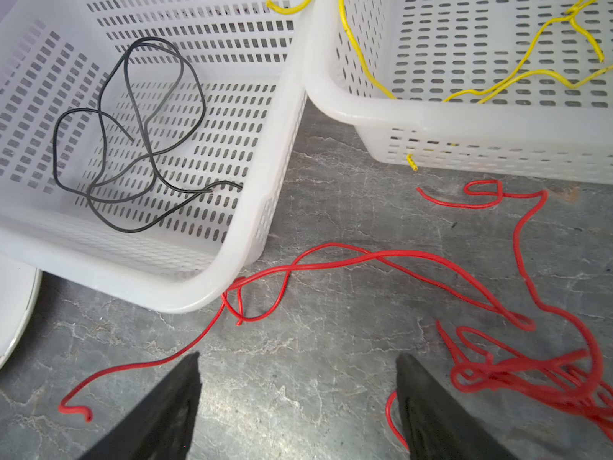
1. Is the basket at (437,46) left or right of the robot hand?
right
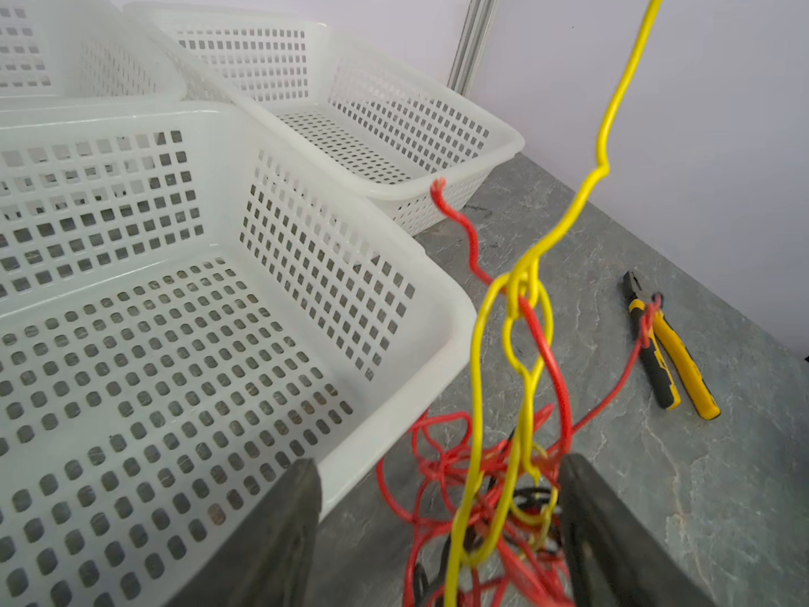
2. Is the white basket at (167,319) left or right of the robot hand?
left
